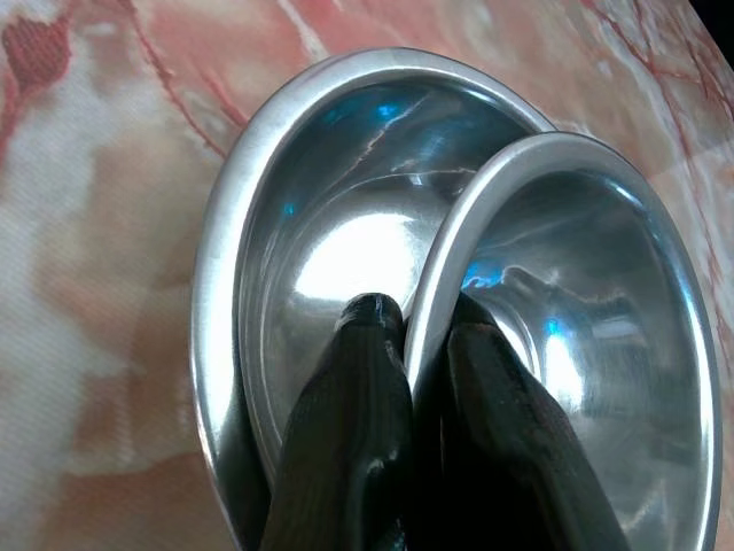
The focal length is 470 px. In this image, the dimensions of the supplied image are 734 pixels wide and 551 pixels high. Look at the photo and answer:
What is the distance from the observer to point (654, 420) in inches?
5.79

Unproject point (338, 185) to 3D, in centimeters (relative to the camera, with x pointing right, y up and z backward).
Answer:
(-1.0, 2.7, -14.7)

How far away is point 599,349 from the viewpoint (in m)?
0.156

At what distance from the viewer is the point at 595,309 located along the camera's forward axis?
15.4 cm

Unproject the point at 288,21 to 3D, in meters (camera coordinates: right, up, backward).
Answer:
(-0.030, 0.093, -0.171)

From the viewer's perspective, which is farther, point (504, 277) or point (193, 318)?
point (504, 277)

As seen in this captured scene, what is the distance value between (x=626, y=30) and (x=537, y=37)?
0.174 meters

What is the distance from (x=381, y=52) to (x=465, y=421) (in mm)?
104

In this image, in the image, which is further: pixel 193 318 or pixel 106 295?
pixel 106 295

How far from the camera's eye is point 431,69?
13.3 cm

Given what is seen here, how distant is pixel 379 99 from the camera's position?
13.2 centimetres

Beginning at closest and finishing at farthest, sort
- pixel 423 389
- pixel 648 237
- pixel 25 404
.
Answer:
pixel 423 389 → pixel 25 404 → pixel 648 237

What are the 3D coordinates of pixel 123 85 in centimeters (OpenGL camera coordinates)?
(-6.8, 5.2, -12.8)

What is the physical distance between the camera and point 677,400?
0.477ft

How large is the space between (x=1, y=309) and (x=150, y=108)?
6.5 centimetres

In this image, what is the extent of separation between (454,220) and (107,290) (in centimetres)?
8.2

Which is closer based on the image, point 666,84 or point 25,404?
point 25,404

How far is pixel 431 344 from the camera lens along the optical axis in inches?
2.96

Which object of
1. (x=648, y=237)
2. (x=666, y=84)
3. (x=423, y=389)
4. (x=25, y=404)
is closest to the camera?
(x=423, y=389)

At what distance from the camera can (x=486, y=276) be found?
0.485ft

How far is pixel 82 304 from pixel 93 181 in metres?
0.032

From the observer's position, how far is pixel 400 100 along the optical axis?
136 mm

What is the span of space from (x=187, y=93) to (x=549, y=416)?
13.1 centimetres
